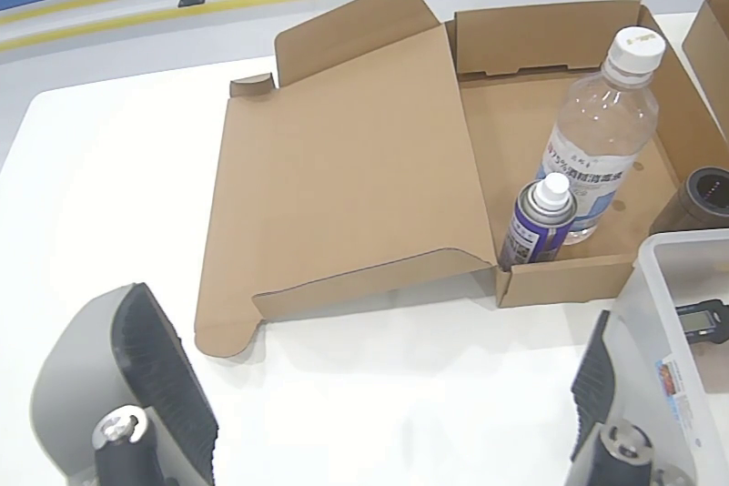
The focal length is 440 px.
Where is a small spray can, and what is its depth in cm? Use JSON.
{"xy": [546, 206], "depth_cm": 30.3}
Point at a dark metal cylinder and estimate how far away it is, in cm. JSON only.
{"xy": [712, 199], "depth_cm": 34.8}
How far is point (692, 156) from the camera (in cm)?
40.5
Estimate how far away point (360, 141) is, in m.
0.43
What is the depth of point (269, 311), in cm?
35.9
